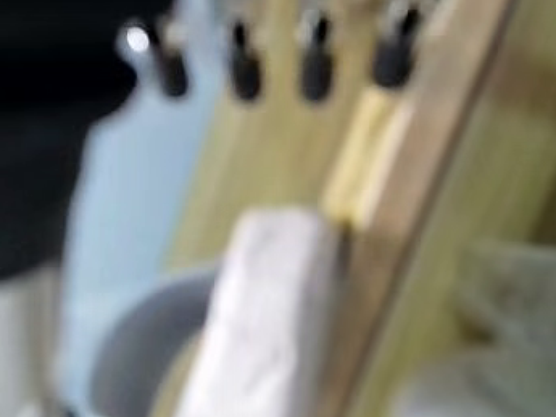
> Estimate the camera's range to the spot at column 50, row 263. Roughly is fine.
Roughly 0.08 m
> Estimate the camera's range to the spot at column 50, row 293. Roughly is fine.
Roughly 0.08 m
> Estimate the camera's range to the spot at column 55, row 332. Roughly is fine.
Roughly 0.09 m
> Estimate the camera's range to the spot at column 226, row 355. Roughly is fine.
Roughly 0.12 m
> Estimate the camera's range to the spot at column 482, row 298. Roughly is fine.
Roughly 0.32 m
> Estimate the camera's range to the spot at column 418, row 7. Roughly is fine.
Roughly 0.10 m
